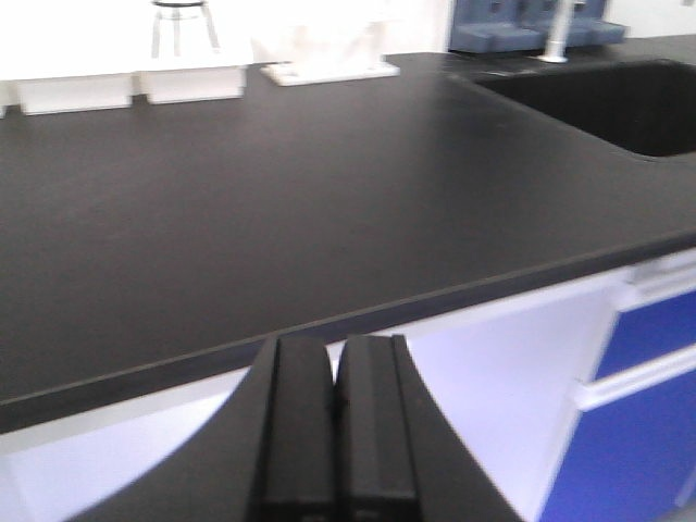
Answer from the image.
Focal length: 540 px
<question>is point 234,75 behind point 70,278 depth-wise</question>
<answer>Yes</answer>
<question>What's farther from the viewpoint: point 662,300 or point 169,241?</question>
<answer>point 662,300</answer>
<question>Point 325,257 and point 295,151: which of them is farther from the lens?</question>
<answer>point 295,151</answer>
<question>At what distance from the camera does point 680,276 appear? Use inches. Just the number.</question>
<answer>22.7</answer>
